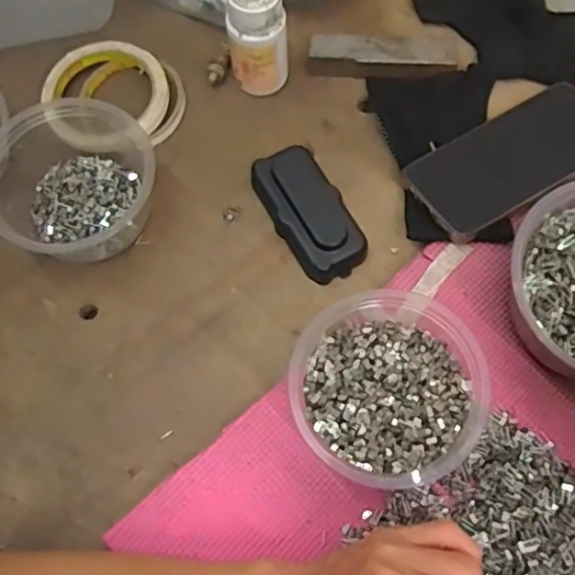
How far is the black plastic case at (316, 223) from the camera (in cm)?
45.2
